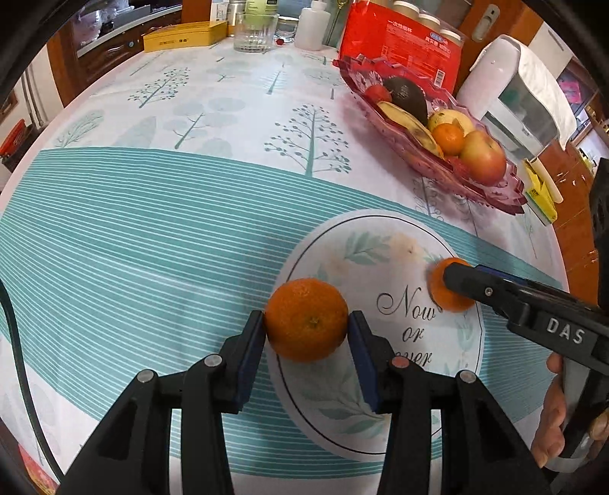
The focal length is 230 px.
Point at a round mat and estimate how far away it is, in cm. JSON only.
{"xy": [381, 247], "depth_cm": 18.1}
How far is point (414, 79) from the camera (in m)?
0.255
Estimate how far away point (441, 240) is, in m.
0.201
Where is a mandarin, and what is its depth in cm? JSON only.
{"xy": [306, 319], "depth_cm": 10.6}
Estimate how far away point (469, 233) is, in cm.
21.9
